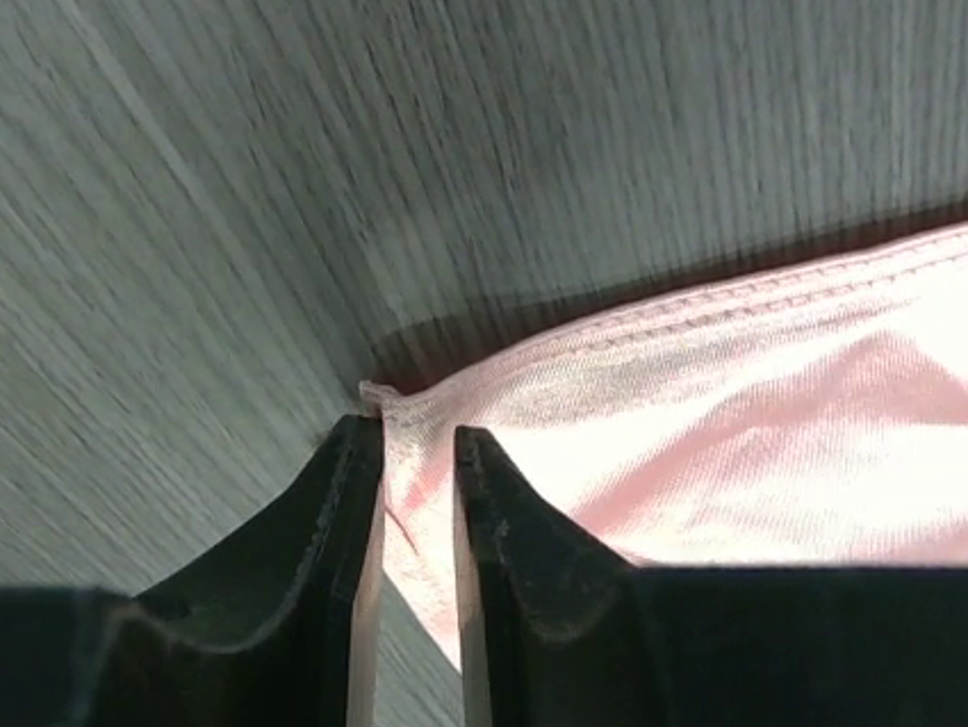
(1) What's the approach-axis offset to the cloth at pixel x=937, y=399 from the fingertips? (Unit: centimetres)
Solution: 1.1 centimetres
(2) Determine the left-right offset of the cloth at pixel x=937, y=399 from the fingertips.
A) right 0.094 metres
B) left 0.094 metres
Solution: A)
